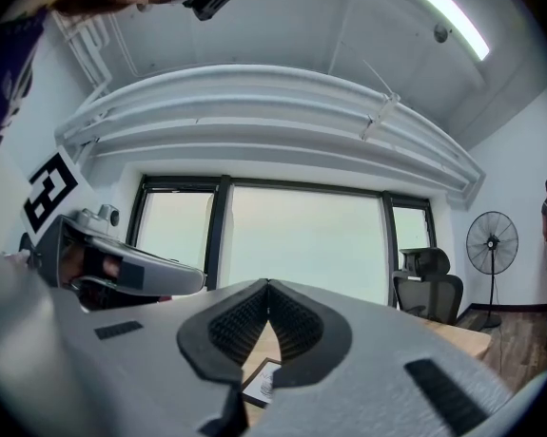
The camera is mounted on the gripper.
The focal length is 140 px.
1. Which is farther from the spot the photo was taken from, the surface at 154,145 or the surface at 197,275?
the surface at 154,145
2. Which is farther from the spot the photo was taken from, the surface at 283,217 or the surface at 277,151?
the surface at 283,217
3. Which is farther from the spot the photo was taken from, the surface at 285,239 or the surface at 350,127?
the surface at 285,239
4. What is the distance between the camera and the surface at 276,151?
roughly 1023 mm
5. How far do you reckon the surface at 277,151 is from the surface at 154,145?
roughly 1084 mm
